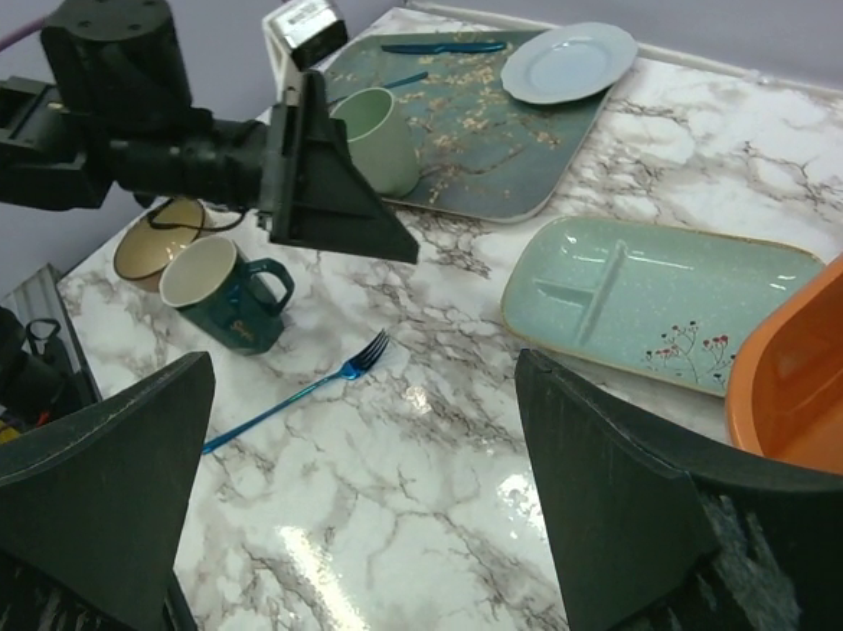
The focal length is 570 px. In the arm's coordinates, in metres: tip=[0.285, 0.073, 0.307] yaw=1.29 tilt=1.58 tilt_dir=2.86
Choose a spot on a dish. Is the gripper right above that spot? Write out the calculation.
Dish: pixel (649, 300)
Spot straight below the gripper: (544, 599)
Error right in the image ≈ 0.123 m
Error up in the image ≈ 0.204 m
Image right, in the arm's axes = (cos(yaw), sin(yaw)) = (cos(1.29), sin(1.29)) = (0.277, 0.961)
Image up, in the arm's axes = (-sin(yaw), cos(yaw)) = (-0.961, 0.277)
Move = error right · image right + error up · image up = 0.123 · (0.277, 0.961) + 0.204 · (-0.961, 0.277) = (-0.162, 0.175) m
Goal = tip + move = (0.285, 0.073) + (-0.162, 0.175) = (0.123, 0.248) m
Distance to move = √((-0.162)² + 0.175²) = 0.238 m
Lined up (within 0.02 m)? 0.238 ≥ 0.02, so no
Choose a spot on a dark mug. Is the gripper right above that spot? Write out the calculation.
Dark mug: pixel (211, 284)
Spot straight below the gripper: (544, 599)
Error right in the image ≈ -0.235 m
Error up in the image ≈ 0.257 m
Image right, in the arm's axes = (cos(yaw), sin(yaw)) = (cos(1.29), sin(1.29)) = (0.277, 0.961)
Image up, in the arm's axes = (-sin(yaw), cos(yaw)) = (-0.961, 0.277)
Move = error right · image right + error up · image up = -0.235 · (0.277, 0.961) + 0.257 · (-0.961, 0.277) = (-0.312, -0.155) m
Goal = tip + move = (0.285, 0.073) + (-0.312, -0.155) = (-0.027, -0.082) m
Distance to move = √((-0.312)² + (-0.155)²) = 0.348 m
Lined up (within 0.02 m)? 0.348 ≥ 0.02, so no
